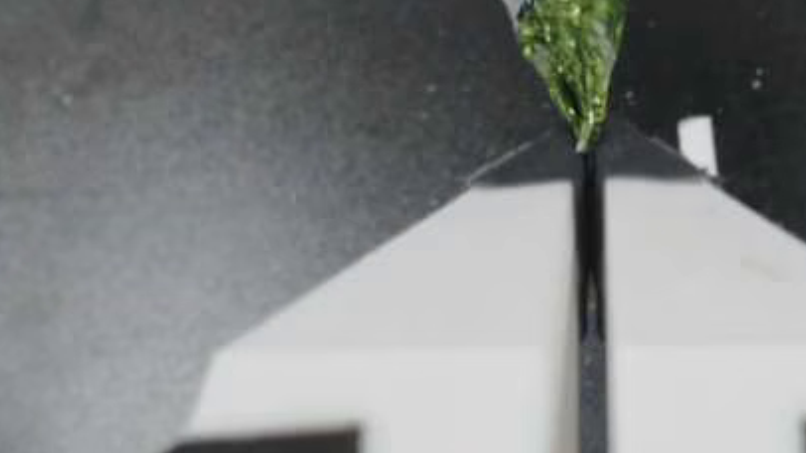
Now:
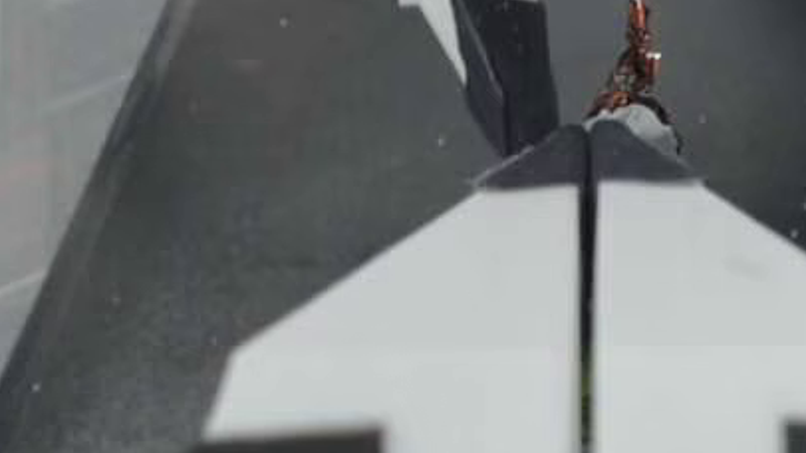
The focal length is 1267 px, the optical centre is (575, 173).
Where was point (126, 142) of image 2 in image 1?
out of view
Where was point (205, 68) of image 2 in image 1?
out of view
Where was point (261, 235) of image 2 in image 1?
out of view
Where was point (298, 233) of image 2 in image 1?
out of view
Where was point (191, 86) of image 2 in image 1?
out of view
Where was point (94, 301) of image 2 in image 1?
out of view
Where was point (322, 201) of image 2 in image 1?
out of view
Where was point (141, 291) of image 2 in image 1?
out of view
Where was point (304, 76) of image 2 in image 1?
out of view
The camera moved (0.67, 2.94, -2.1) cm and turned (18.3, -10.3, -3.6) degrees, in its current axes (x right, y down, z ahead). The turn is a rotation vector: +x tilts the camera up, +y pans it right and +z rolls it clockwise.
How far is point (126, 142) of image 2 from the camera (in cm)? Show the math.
Match in image 1: out of view, so can't triangulate
Depth ≈ 57.9 cm
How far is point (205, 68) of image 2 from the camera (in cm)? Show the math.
Match in image 1: out of view, so can't triangulate
Depth ≈ 58.8 cm
